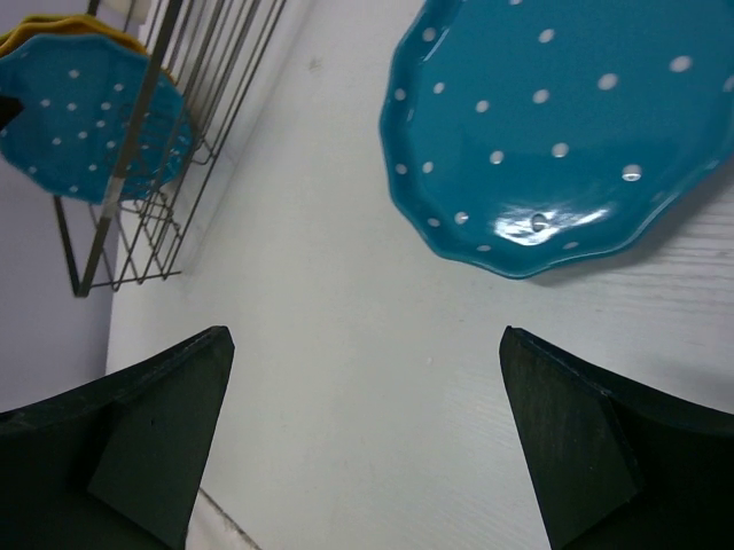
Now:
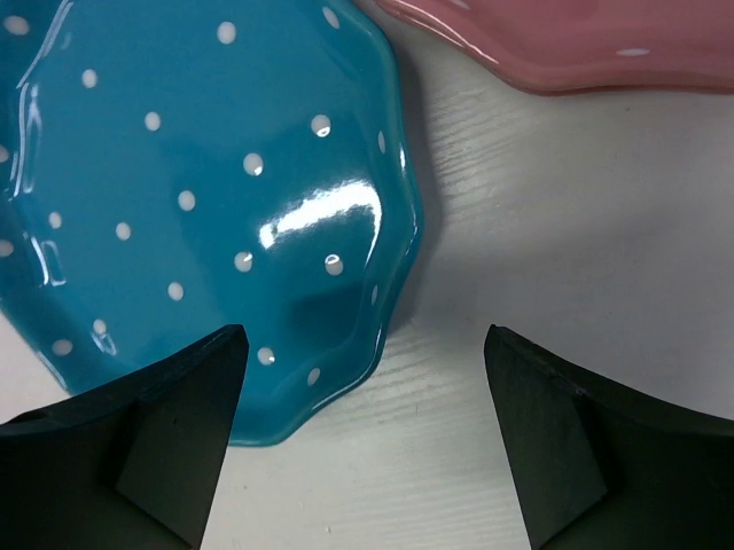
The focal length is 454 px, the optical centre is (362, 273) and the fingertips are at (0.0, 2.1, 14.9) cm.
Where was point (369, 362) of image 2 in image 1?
[619, 244]
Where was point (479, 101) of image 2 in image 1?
out of view
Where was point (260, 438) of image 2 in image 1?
[506, 270]
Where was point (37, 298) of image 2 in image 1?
[400, 130]
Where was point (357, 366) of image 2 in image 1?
[607, 243]
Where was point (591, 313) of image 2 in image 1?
out of view
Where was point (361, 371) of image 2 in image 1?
[608, 248]
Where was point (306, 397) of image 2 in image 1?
[554, 253]
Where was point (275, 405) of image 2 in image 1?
[526, 253]
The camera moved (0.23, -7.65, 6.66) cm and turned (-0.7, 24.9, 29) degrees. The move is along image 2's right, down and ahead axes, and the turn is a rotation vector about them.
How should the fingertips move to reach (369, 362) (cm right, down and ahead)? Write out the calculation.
In image 1: (619, 244)
Lens distortion: small
Without the rotation = (619, 244) rotated by (0.7, -24.9, -29) degrees = (366, 181)
Shift in y = 181 - 362 = -181 px
Pixels from centre = 181 - 273 = -92 px
Depth = (focal length * move down - pixels from centre * move ahead) / shift = (454 * (-7.65) - (-92) * 6.66) / (-181) = (-3473.1 - (-612.72)) / (-181) = -2860.38 / (-181) = 15.8 cm
Right of the camera = (x - centre x) * depth / focal length = (369 - 362) * 15.8 / 454 = 0.2 cm
Down from the camera = (y - centre y) * depth / focal length = (362 - 273) * 15.8 / 454 = 3.1 cm
From the fingertips = (right, down, depth) - fingertips = (0.2, 3.1, 15.8) - (0.0, 2.1, 14.9) = (0.2, 1.0, 0.9) cm
Would closing now pinch that exact spot? maybe
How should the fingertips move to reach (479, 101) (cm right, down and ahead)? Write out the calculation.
In image 1: out of view, so can't triangulate
Estimated depth ~ 14.3 cm
Right of the camera = (x - centre x) * depth / focal length = (479 - 362) * 14.3 / 454 = 3.7 cm
Down from the camera = (y - centre y) * depth / focal length = (101 - 273) * 14.3 / 454 = -5.4 cm
From the fingertips = (right, down, depth) - fingertips = (3.7, -5.4, 14.3) - (0.0, 2.1, 14.9) = (3.7, -7.5, -0.6) cm
Would closing now pinch that exact spot? no
